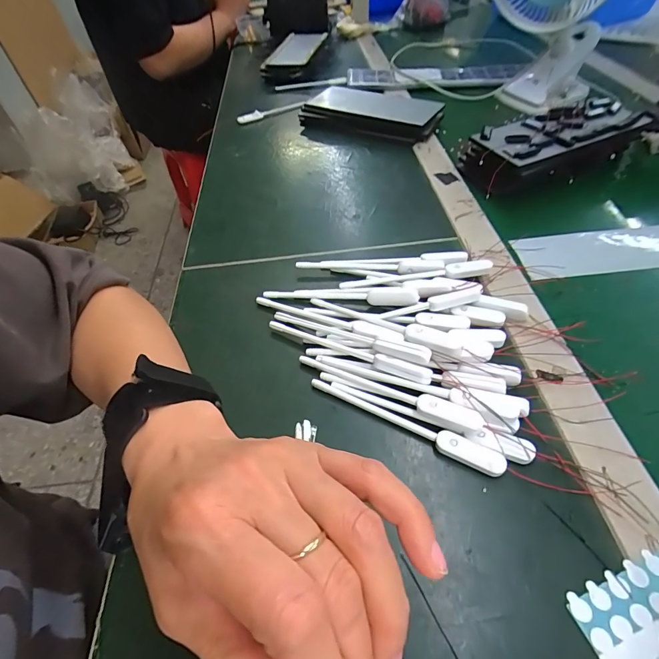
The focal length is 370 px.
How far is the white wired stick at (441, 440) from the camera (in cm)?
26.7
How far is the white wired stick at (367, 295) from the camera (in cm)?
34.5
